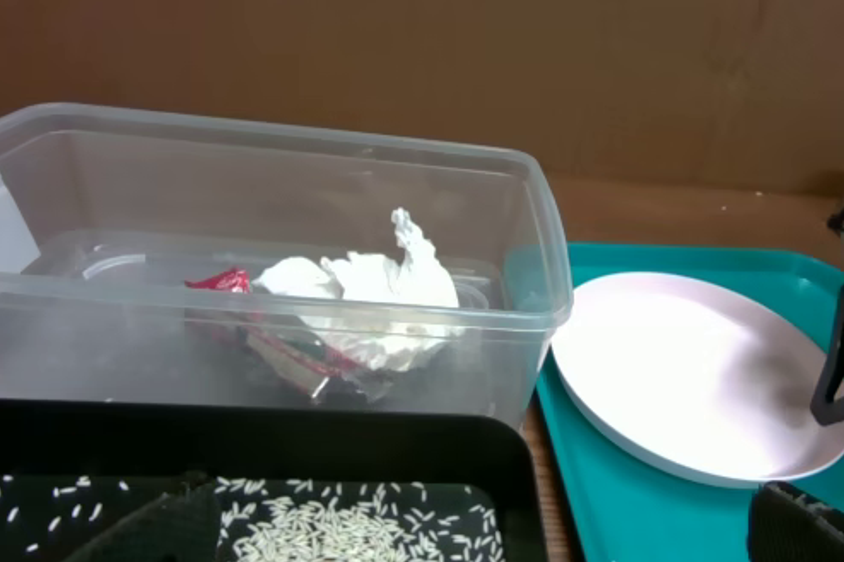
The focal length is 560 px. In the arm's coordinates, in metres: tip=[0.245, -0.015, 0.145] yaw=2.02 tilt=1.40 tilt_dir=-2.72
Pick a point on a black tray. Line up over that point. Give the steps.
Black tray: at (19, 439)
Going straight down, the gripper lands: below the picture
Error right in the picture ≈ -0.188 m
Error up in the picture ≈ 0.103 m
Picture right, in the arm's axes = (cos(yaw), sin(yaw)) = (cos(2.02), sin(2.02)) = (-0.434, 0.901)
Picture up, in the arm's axes = (-sin(yaw), cos(yaw)) = (-0.901, -0.434)
Move = error right × picture right + error up × picture up = -0.188 × (-0.434, 0.901) + 0.103 × (-0.901, -0.434) = (-0.011, -0.214) m
New position = tip + move = (0.245, -0.015) + (-0.011, -0.214) = (0.234, -0.229) m
Distance to move = √((-0.011)² + (-0.214)²) = 0.214 m
Already lined up (within 0.02 m)? 0.214 ≥ 0.02, so no
